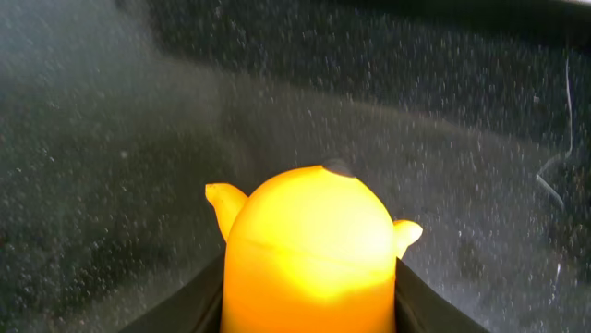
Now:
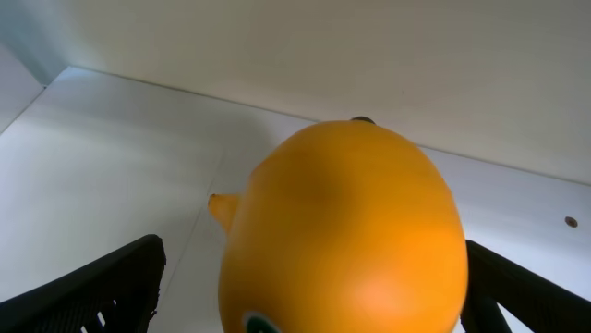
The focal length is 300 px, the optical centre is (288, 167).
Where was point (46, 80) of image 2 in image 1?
out of view
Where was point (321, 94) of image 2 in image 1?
out of view
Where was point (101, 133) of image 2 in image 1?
out of view
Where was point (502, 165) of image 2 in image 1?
out of view
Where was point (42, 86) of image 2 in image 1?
out of view
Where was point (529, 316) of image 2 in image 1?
on the gripper
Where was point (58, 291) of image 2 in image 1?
on the gripper
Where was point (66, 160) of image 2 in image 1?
out of view
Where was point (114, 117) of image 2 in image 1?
out of view
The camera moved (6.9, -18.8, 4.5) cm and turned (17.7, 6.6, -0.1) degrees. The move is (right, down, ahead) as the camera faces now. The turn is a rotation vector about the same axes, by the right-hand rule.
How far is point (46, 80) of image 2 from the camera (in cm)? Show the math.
Match in image 1: out of view, so can't triangulate
Depth ~ 23.1 cm
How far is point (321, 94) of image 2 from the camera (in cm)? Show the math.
Match in image 1: out of view, so can't triangulate
Depth ~ 20.4 cm
